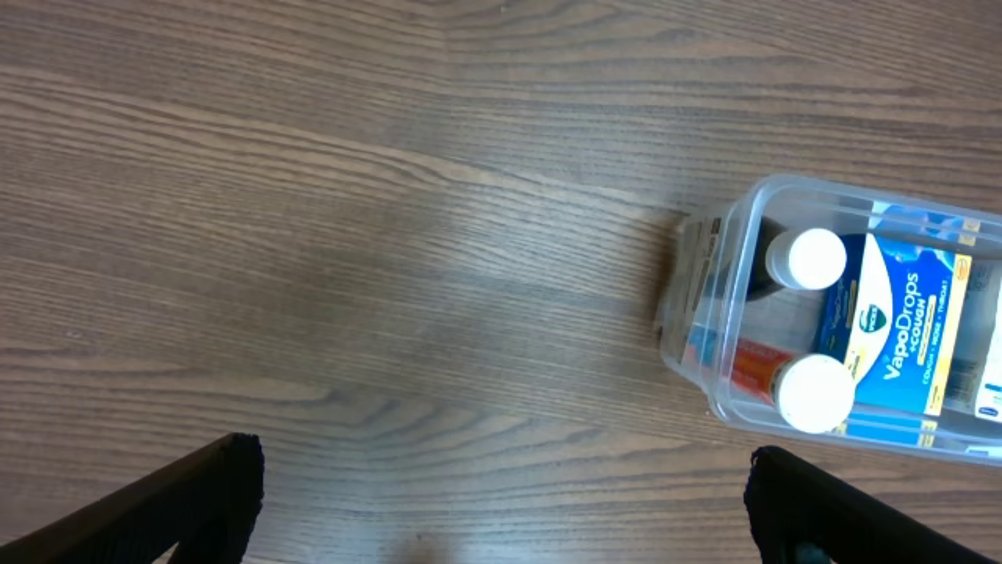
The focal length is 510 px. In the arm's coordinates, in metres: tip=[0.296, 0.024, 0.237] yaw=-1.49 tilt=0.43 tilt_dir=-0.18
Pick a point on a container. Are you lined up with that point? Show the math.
Container: pixel (708, 312)
Where the gripper would land: (457, 320)
Offset right in the picture ≈ 0.131 m
Offset up in the picture ≈ 0.012 m
Picture right, in the arm's axes = (cos(yaw), sin(yaw)) = (cos(-1.49), sin(-1.49)) = (0.081, -0.997)
Picture up, in the arm's axes = (-sin(yaw), cos(yaw)) = (0.997, 0.081)
Move = offset right * picture right + offset up * picture up = 0.131 * (0.081, -0.997) + 0.012 * (0.997, 0.081) = (0.023, -0.130) m
Target = tip + move = (0.296, 0.024) + (0.023, -0.130) = (0.319, -0.106) m
Length of the move = sqrt(0.023^2 + (-0.130)^2) = 0.132 m
Lined up (within 0.02 m)? 0.132 >= 0.02, so no
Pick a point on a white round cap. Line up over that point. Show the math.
White round cap: pixel (816, 386)
Where the gripper would land: (457, 320)
Offset right in the picture ≈ 0.149 m
Offset up in the picture ≈ -0.014 m
Picture right, in the arm's axes = (cos(yaw), sin(yaw)) = (cos(-1.49), sin(-1.49)) = (0.081, -0.997)
Picture up, in the arm's axes = (-sin(yaw), cos(yaw)) = (0.997, 0.081)
Move = offset right * picture right + offset up * picture up = 0.149 * (0.081, -0.997) + (-0.014) * (0.997, 0.081) = (-0.002, -0.150) m
Target = tip + move = (0.296, 0.024) + (-0.002, -0.150) = (0.294, -0.126) m
Length of the move = sqrt((-0.002)^2 + (-0.150)^2) = 0.150 m
Lined up before moving (within 0.02 m)? 0.150 >= 0.02, so no
